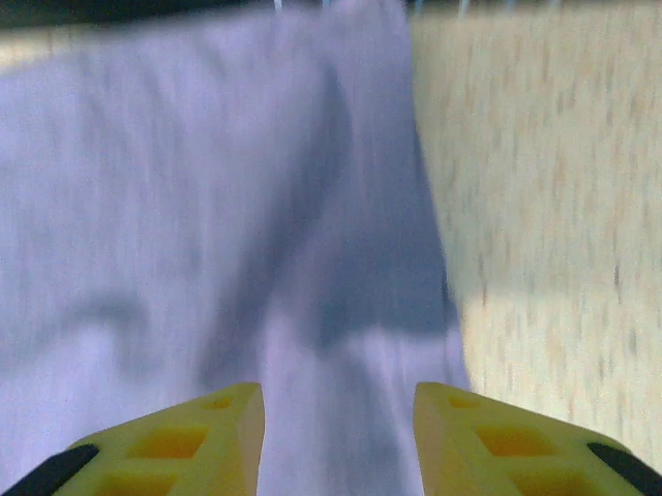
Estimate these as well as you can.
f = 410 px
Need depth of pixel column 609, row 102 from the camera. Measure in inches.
6.1 inches
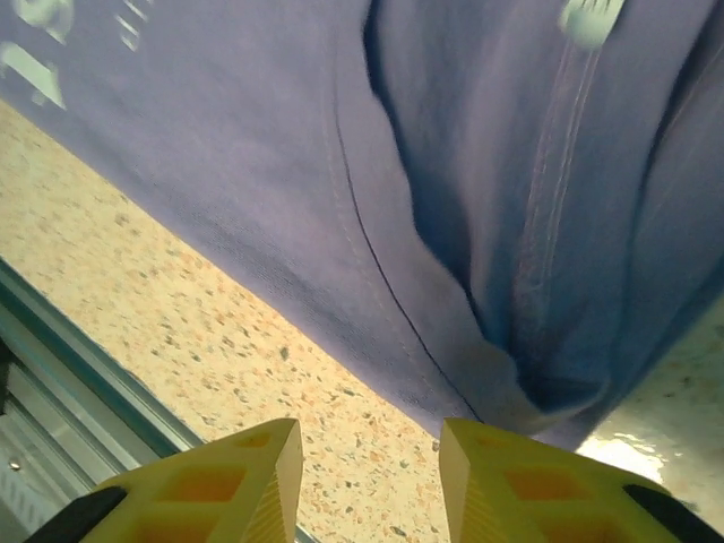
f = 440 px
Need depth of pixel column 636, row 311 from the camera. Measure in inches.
4.0 inches
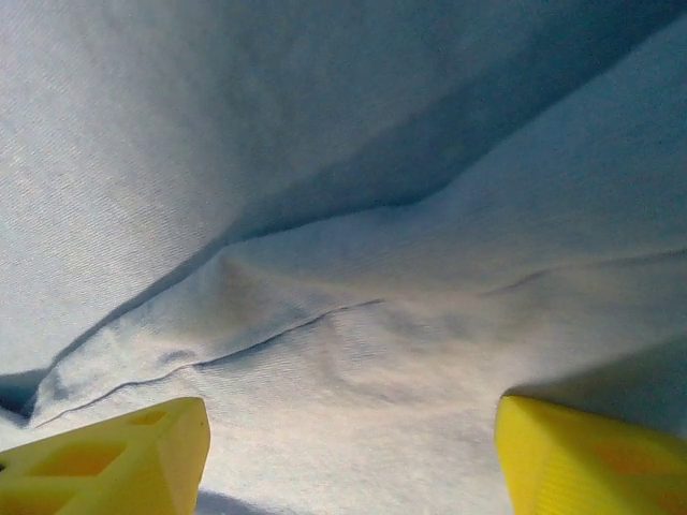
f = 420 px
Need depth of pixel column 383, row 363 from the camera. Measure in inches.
3.8 inches
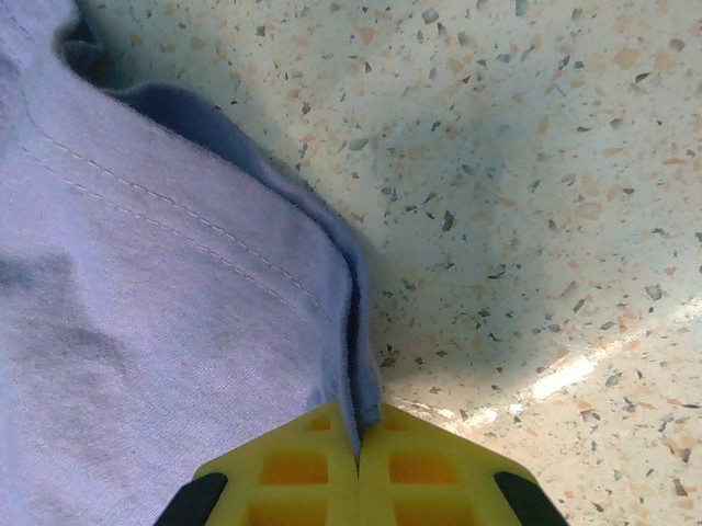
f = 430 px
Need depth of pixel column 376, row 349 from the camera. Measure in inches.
4.0 inches
